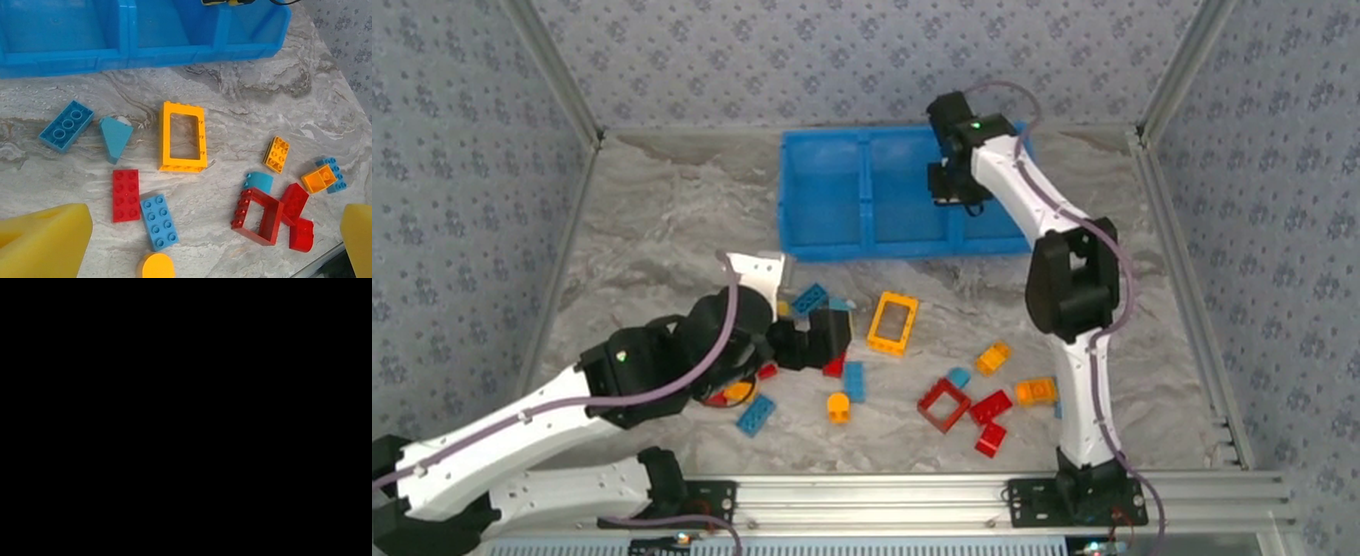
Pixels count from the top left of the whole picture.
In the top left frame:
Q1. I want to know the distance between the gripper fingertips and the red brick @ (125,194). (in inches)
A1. Estimated at 10.0 in.

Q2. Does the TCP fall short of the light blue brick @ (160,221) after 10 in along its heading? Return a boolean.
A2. false

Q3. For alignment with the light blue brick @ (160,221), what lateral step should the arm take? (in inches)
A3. It comes to 2.7 in to the left.

